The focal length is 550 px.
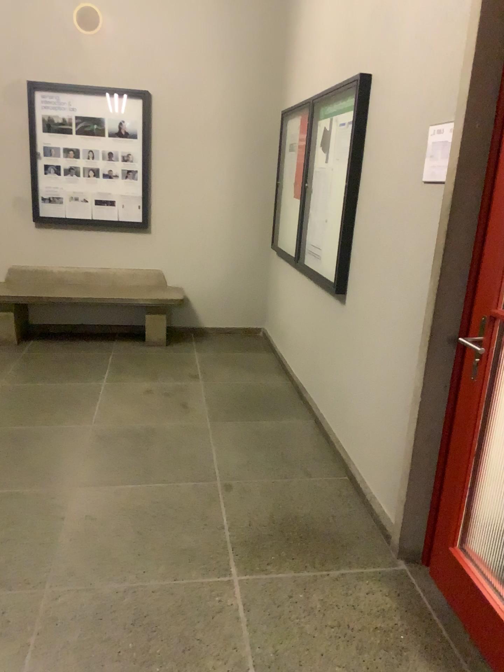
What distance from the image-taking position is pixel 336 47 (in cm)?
333

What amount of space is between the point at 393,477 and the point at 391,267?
924mm

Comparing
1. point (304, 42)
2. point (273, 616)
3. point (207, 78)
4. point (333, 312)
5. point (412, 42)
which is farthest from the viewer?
point (207, 78)

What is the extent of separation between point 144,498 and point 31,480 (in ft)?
1.89

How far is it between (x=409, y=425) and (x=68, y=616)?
1.41 metres

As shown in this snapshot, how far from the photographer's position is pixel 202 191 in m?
4.95

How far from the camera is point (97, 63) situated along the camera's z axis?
465 centimetres

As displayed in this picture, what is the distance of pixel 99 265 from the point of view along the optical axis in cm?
495

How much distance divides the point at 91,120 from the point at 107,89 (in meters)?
0.29

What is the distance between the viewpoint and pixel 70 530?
2.33m

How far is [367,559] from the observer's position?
2258 mm

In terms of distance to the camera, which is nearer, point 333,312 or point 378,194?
point 378,194

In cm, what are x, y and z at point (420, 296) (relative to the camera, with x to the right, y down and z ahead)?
(67, -13, 219)

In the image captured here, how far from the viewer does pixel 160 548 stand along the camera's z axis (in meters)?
2.25

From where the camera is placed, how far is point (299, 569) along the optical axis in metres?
2.17

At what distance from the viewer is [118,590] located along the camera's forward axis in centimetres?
202

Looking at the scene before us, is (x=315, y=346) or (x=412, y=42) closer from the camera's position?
(x=412, y=42)

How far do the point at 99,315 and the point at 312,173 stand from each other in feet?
7.06

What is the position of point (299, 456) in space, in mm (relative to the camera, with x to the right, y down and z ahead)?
(266, 706, 3057)

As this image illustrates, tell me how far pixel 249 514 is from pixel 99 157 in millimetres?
3473

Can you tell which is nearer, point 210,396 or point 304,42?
point 210,396

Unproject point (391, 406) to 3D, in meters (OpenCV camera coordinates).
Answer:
(0.62, 0.35, 2.47)

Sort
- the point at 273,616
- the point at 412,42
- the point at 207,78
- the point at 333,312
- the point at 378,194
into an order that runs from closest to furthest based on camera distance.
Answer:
1. the point at 273,616
2. the point at 412,42
3. the point at 378,194
4. the point at 333,312
5. the point at 207,78
